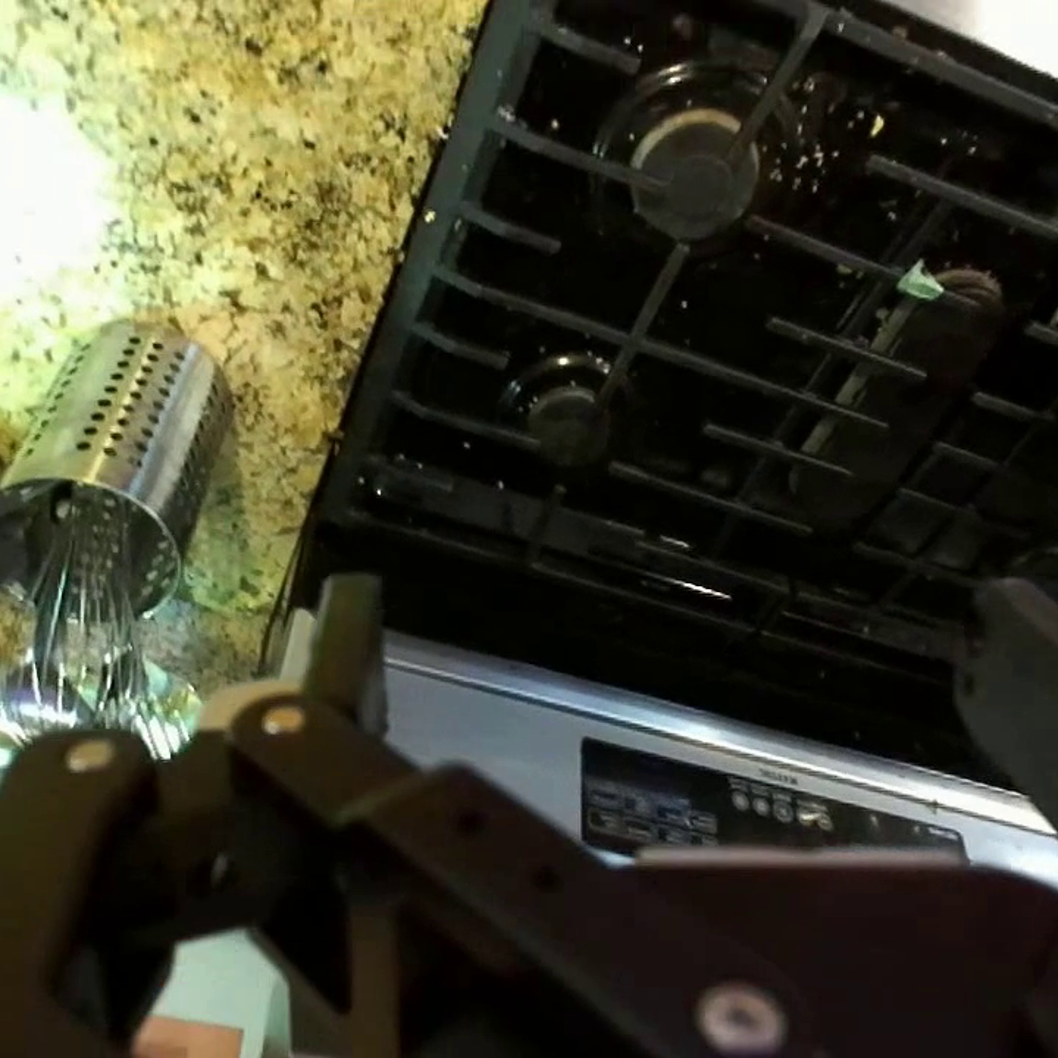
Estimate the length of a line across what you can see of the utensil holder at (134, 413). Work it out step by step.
True size ≈ 11.6 cm
Edge pixels: (40, 411), (205, 498)
Size in the image = sqrt((205 - 40)^2 + (498 - 411)^2) = 187 px
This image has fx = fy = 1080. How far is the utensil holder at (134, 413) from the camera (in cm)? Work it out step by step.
Distance = focal length * true size / size in the image = 1080 * 11.6 / 187 = 67.0 cm
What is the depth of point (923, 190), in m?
0.67
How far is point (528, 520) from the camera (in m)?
0.86
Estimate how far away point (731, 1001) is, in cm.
7.1
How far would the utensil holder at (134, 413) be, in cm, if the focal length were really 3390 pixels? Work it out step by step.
Distance = focal length * true size / size in the image = 3390 * 11.6 / 187 = 210.3 cm
